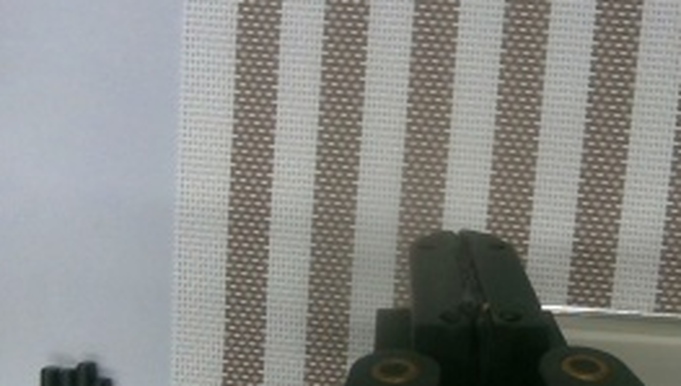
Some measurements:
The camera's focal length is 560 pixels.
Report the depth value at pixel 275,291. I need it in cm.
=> 15.2
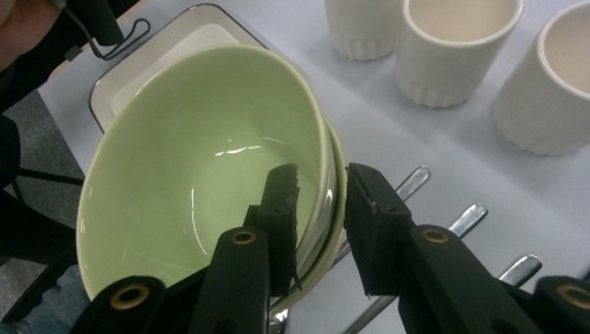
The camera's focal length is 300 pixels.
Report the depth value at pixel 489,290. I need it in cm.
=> 5.3
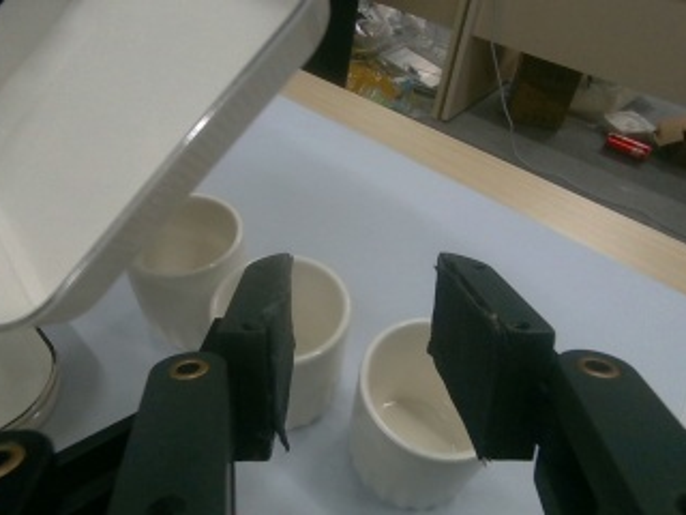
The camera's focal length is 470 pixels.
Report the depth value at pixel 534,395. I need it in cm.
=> 7.4
